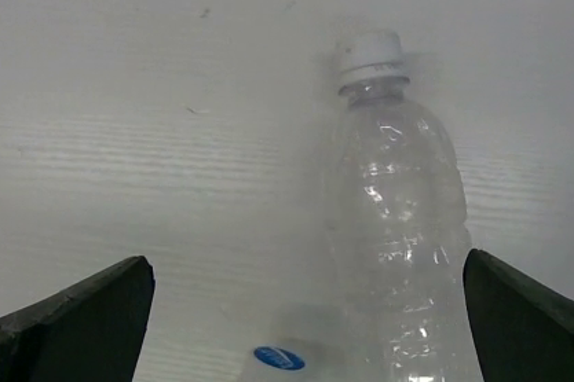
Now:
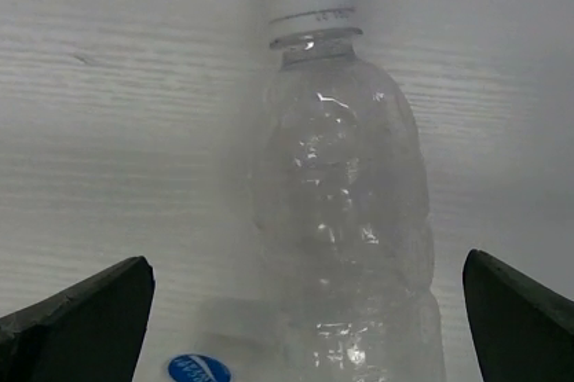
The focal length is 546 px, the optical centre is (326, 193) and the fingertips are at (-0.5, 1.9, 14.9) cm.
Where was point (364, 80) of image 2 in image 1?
[411, 114]
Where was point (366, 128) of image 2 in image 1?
[414, 149]
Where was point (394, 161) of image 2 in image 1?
[436, 174]
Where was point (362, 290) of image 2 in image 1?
[413, 282]
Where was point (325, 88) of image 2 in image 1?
[381, 119]
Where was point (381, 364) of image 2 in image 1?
[431, 347]
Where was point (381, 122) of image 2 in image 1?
[426, 145]
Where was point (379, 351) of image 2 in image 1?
[428, 334]
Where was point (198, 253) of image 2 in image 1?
[276, 266]
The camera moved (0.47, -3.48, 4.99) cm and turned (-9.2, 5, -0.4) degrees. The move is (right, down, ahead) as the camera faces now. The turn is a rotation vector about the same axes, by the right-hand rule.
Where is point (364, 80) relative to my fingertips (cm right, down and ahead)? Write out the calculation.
Same point in image 1: (411, 114)
Lens distortion: small
With the camera's turn undone = (411, 114) rotated by (9.2, -5, 0.4) degrees = (366, 23)
Shift in y = 23 - 80 = -57 px
Pixels from centre = 23 - 193 = -170 px
Depth = (focal length * move down - pixels from centre * move ahead) / shift = (546 * (-3.48) - (-170) * 4.99) / (-57) = (-1900.08 - (-848.3)) / (-57) = -1051.78 / (-57) = 18.5 cm
Right of the camera = (x - centre x) * depth / focal length = (364 - 326) * 18.5 / 546 = 1.3 cm
Down from the camera = (y - centre y) * depth / focal length = (80 - 193) * 18.5 / 546 = -3.8 cm
From the fingertips = (right, down, depth) - fingertips = (1.3, -3.8, 18.5) - (-0.5, 1.9, 14.9) = (1.8, -5.7, 3.6) cm
Between the fingers? no
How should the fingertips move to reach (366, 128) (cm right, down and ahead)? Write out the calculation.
Same point in image 1: (414, 149)
Lens distortion: small
With the camera's turn undone = (414, 149) rotated by (9.2, -5, 0.4) degrees = (368, 60)
Shift in y = 60 - 128 = -68 px
Pixels from centre = 60 - 193 = -133 px
Depth = (focal length * move down - pixels from centre * move ahead) / shift = (546 * (-3.48) - (-133) * 4.99) / (-68) = (-1900.08 - (-663.67)) / (-68) = -1236.41 / (-68) = 18.2 cm
Right of the camera = (x - centre x) * depth / focal length = (366 - 326) * 18.2 / 546 = 1.3 cm
Down from the camera = (y - centre y) * depth / focal length = (128 - 193) * 18.2 / 546 = -2.2 cm
From the fingertips = (right, down, depth) - fingertips = (1.3, -2.2, 18.2) - (-0.5, 1.9, 14.9) = (1.8, -4.1, 3.3) cm
Between the fingers? no
